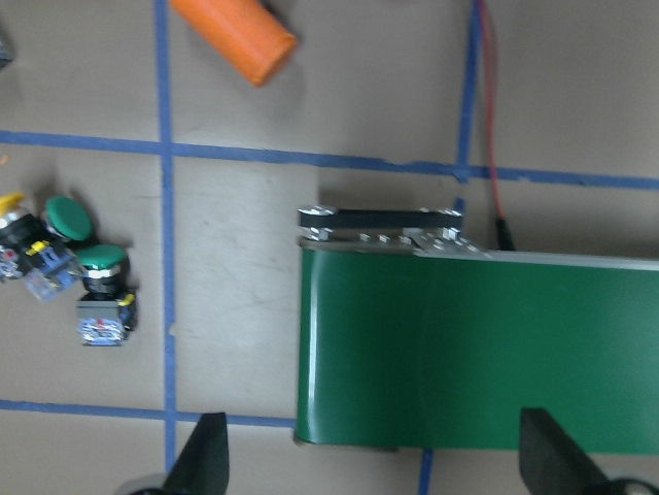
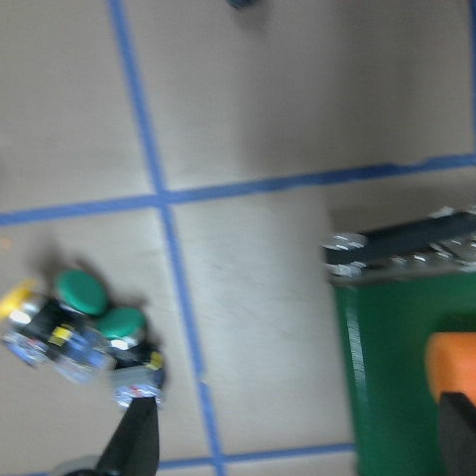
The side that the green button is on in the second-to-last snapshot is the left.
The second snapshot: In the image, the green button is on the left.
